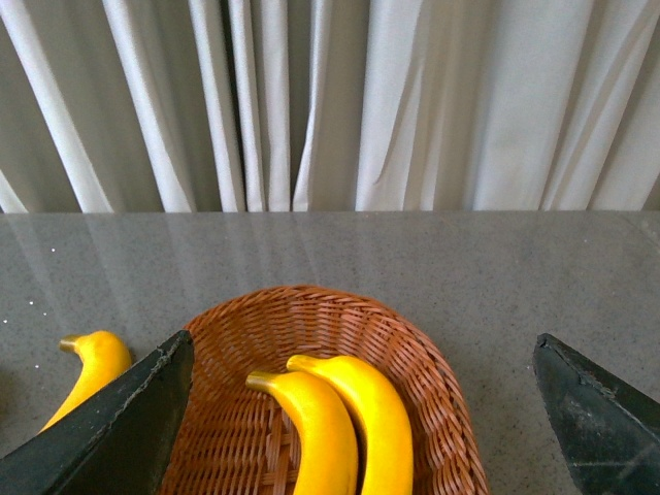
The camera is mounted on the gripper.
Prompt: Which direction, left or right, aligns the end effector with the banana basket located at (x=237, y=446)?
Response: left

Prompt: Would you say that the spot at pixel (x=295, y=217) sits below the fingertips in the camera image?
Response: no

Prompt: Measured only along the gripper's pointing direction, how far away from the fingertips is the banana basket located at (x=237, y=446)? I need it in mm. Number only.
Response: 123

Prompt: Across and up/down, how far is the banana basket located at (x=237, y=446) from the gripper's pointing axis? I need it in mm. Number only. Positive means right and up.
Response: -80, -219

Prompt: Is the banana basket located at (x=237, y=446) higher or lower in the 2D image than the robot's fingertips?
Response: lower

